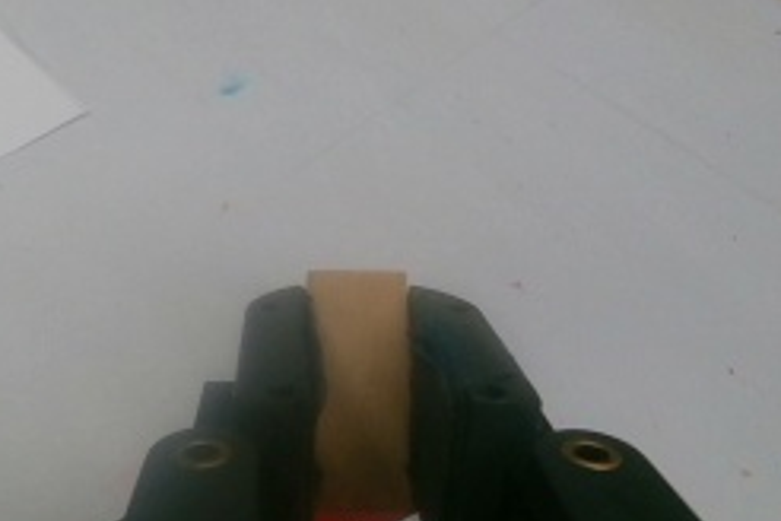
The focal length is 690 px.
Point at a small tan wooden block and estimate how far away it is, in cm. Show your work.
Position in the image: (360, 300)
Opposite edges: (357, 273), (366, 517)
Apparent size = √((366 - 357)² + (517 - 273)²) = 244 px
True size ≈ 3.6 cm
Distance = focal length × true size / apparent size = 690 × 3.6 / 244 = 10.2 cm
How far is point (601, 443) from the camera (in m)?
0.073
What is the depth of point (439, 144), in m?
0.262
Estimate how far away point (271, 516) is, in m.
0.079
